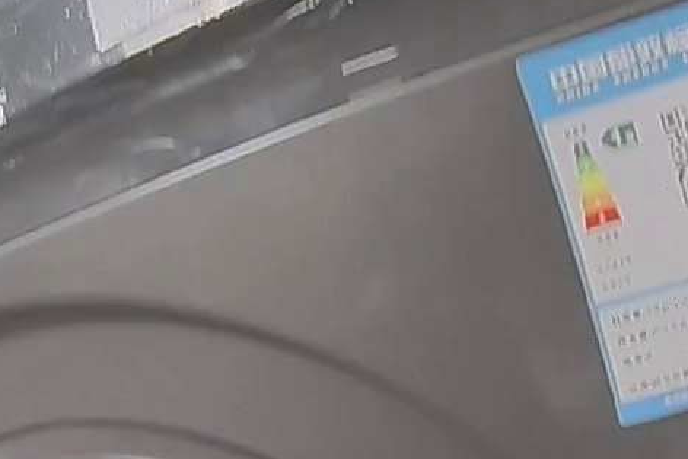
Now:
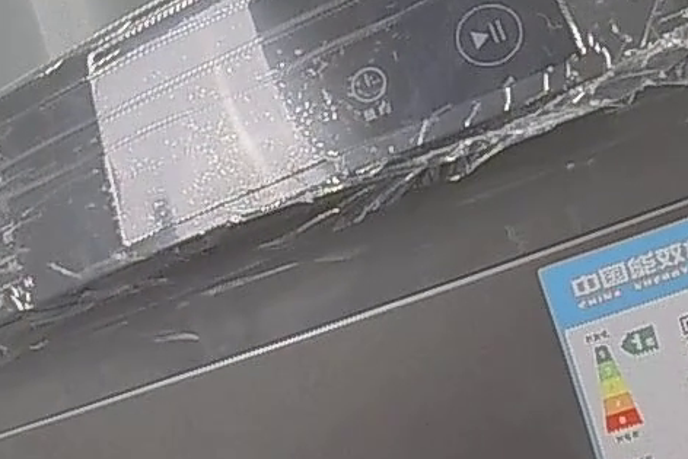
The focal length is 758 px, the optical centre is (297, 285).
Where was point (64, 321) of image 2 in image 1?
[38, 134]
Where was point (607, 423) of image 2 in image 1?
[586, 222]
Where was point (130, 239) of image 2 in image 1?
[105, 45]
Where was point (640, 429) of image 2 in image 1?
[620, 228]
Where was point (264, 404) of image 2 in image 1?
[237, 210]
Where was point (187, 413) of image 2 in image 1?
[159, 223]
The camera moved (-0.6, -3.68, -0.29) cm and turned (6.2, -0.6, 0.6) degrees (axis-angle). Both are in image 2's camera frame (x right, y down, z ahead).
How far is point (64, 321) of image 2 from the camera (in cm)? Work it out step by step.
Same point in image 1: (38, 134)
Lens distortion: too large to triangulate
Depth by eye ≈ 26.4 cm
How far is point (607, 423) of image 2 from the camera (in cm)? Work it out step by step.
Same point in image 1: (586, 222)
Lens distortion: too large to triangulate
Depth by eye ≈ 21.2 cm
